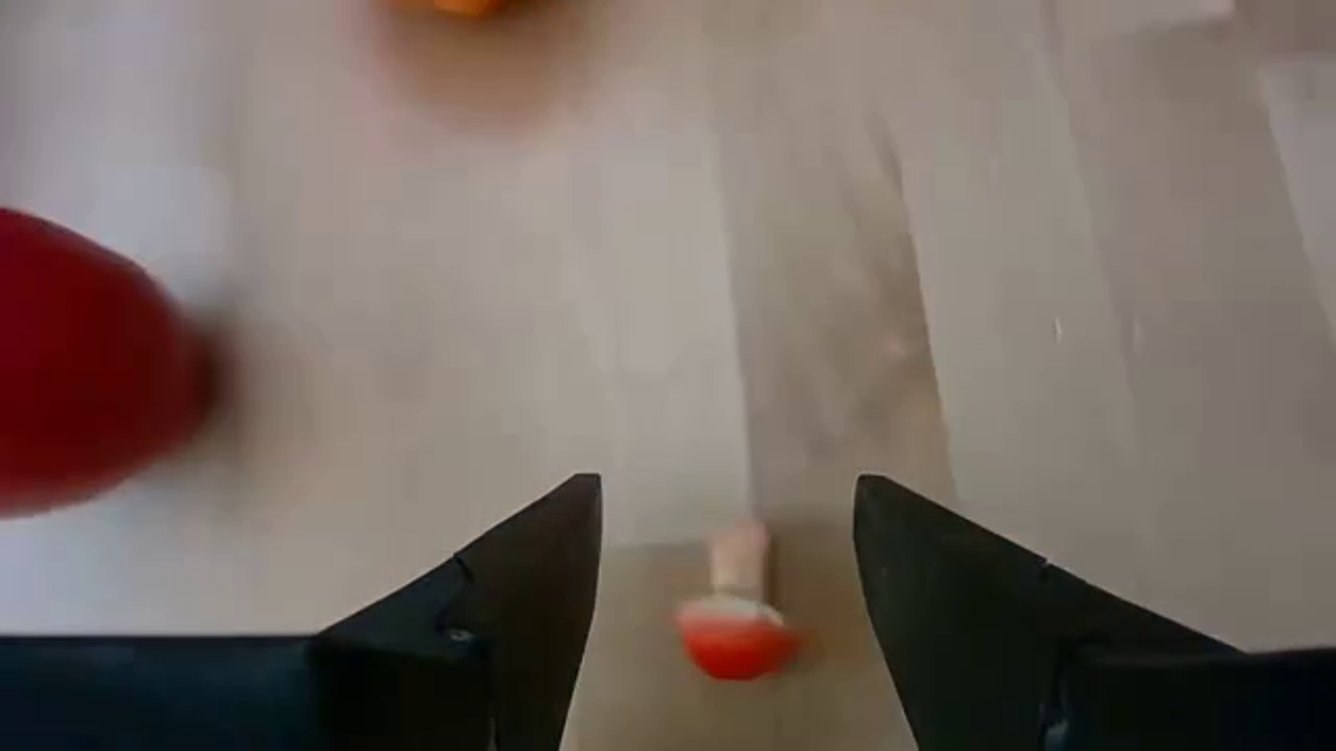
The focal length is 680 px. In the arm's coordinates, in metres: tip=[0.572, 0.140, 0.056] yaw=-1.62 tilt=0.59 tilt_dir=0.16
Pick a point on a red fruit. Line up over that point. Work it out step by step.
Red fruit: pixel (61, 357)
Where the gripper would land: (749, 514)
Error right in the image ≈ -0.141 m
Error up in the image ≈ 0.032 m
Image right, in the arm's axes = (cos(yaw), sin(yaw)) = (cos(-1.62), sin(-1.62)) = (-0.049, -0.999)
Image up, in the arm's axes = (-sin(yaw), cos(yaw)) = (0.999, -0.049)
Move = error right * image right + error up * image up = -0.141 * (-0.049, -0.999) + 0.032 * (0.999, -0.049) = (0.039, 0.139) m
New position = tip + move = (0.572, 0.140) + (0.039, 0.139) = (0.611, 0.279) m
Distance to move = sqrt(0.039^2 + 0.139^2) = 0.144 m
Lined up to begin with (within 0.02 m)? 0.144 >= 0.02, so no
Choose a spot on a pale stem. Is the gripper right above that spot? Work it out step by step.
Pale stem: pixel (740, 564)
Where the gripper would land: (749, 514)
Error right in the image ≈ -0.002 m
Error up in the image ≈ -0.011 m
Image right, in the arm's axes = (cos(yaw), sin(yaw)) = (cos(-1.62), sin(-1.62)) = (-0.049, -0.999)
Image up, in the arm's axes = (-sin(yaw), cos(yaw)) = (0.999, -0.049)
Move = error right * image right + error up * image up = -0.002 * (-0.049, -0.999) + (-0.011) * (0.999, -0.049) = (-0.011, 0.003) m
New position = tip + move = (0.572, 0.140) + (-0.011, 0.003) = (0.561, 0.143) m
Distance to move = sqrt((-0.011)^2 + 0.003^2) = 0.011 m
Lined up (within 0.02 m)? 0.011 < 0.02, so yes
